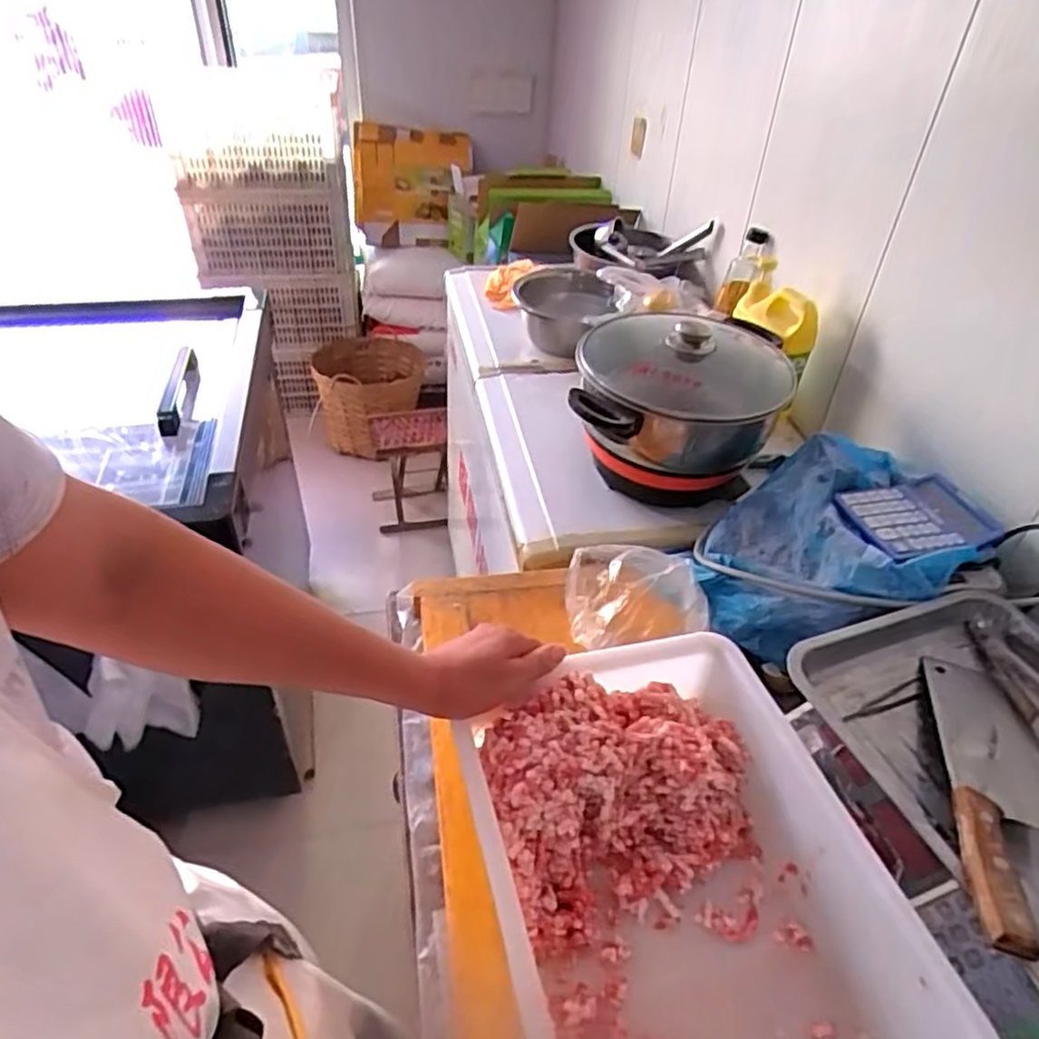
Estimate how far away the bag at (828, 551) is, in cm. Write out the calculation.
Endpoints: (731, 640), (919, 475)
Actual size ≈ 30.0 cm
Size in the image = sqrt((919 - 731)^2 + (640 - 475)^2) = 250 px
Focal length ≈ 710 px
Distance from the camera = focal length * actual size / size in the image = 710 * 30.0 / 250 = 85.2 cm
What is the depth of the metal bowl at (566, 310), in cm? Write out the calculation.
Endpoints: (514, 299), (615, 300)
Actual size ≈ 19.9 cm
Size in the image = sqrt((615 - 514)^2 + (300 - 299)^2) = 101 px
Distance from the camera = focal length * actual size / size in the image = 710 * 19.9 / 101 = 139.9 cm
